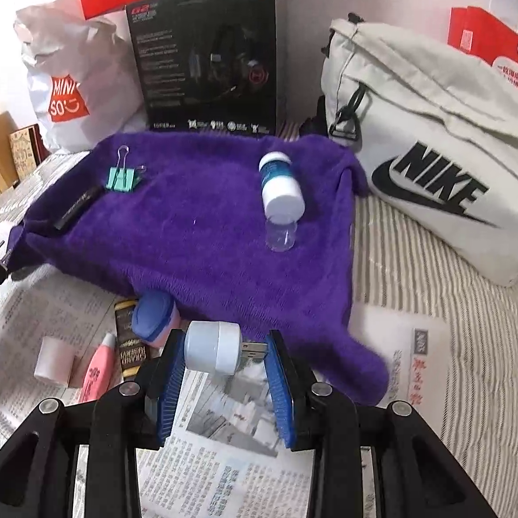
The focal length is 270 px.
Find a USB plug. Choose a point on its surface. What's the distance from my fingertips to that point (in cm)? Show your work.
Where the fingertips would meet: at (227, 343), depth ≈ 12.9 cm
USB plug: at (215, 347), depth ≈ 11.0 cm
Ahead = object depth - fingertip depth = 11.0 - 12.9 = -1.9 cm
Right of the fingertips ≈ -0.5 cm
Down from the fingertips ≈ -0.4 cm
Distance = sqrt(ahead^2 + right^2 + down^2) = sqrt((-1.9)^2 + (-0.5)^2 + (-0.4)^2) = 2.0 cm
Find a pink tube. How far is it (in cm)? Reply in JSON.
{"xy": [98, 370], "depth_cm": 16.8}
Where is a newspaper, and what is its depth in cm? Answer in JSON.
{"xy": [242, 475], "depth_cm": 13.0}
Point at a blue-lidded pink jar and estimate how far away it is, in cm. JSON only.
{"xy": [154, 316], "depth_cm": 16.5}
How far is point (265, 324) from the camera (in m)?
0.163
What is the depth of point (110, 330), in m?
0.200
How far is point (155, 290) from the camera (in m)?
0.177
